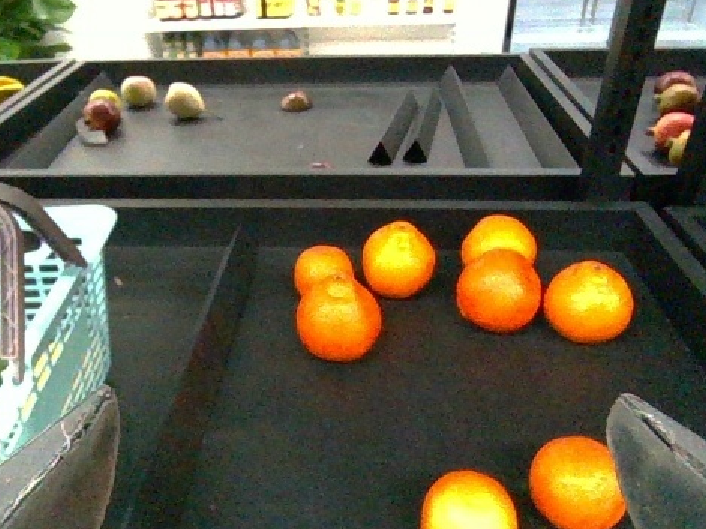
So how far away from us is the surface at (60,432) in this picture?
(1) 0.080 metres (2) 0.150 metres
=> 1
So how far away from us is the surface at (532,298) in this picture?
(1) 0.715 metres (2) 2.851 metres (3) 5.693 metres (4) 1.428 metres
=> 1
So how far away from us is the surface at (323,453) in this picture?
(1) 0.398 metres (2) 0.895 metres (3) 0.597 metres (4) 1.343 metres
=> 3
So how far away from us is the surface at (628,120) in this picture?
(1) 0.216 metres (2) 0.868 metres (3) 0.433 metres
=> 2
